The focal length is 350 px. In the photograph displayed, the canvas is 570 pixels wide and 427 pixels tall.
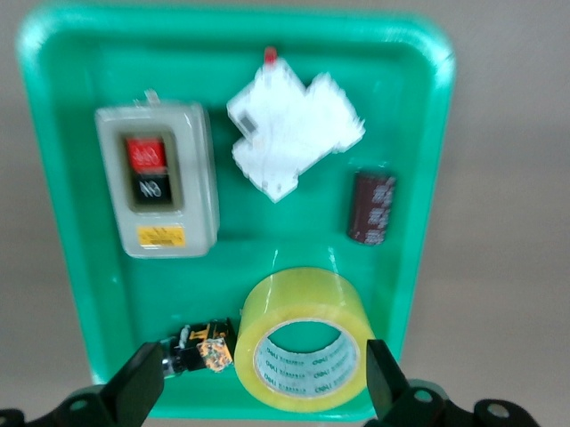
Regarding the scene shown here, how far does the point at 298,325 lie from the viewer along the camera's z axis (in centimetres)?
31.2

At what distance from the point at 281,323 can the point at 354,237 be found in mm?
82

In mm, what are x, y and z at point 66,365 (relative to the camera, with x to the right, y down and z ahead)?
(-217, 145, 334)

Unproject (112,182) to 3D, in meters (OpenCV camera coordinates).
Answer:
(-0.107, -0.021, 0.209)

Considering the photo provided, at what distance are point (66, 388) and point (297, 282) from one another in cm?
27.1

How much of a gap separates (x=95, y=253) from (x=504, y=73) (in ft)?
1.06

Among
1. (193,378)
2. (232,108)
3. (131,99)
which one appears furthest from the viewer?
(193,378)

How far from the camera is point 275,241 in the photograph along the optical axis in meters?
0.28

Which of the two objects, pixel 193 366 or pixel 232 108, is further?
pixel 193 366

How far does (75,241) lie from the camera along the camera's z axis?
0.814 ft

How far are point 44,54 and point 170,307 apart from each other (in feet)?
0.68

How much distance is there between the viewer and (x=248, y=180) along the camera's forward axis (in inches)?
10.25

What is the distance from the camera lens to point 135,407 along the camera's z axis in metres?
0.12

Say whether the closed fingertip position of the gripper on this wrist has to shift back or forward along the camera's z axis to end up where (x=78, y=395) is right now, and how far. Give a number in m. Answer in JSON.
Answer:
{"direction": "back", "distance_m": 0.058}

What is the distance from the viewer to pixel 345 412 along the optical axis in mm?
314

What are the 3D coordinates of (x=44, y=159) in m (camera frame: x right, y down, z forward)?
(-0.160, -0.038, 0.225)

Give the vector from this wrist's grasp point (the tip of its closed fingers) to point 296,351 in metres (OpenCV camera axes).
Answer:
(0.018, 0.064, 0.159)

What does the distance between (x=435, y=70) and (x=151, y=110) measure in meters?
0.17

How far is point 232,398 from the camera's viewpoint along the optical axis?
317mm

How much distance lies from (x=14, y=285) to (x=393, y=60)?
357 mm

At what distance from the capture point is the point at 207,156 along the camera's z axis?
22.4 cm

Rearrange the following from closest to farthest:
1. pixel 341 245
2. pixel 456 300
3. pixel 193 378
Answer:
pixel 341 245, pixel 456 300, pixel 193 378

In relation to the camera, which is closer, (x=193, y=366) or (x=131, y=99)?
(x=131, y=99)

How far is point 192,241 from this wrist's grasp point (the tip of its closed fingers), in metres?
0.10

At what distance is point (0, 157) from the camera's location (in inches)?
10.19

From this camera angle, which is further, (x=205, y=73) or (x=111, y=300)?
(x=111, y=300)

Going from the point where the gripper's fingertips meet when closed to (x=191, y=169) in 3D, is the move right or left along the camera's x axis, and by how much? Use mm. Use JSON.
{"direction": "left", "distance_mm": 49}
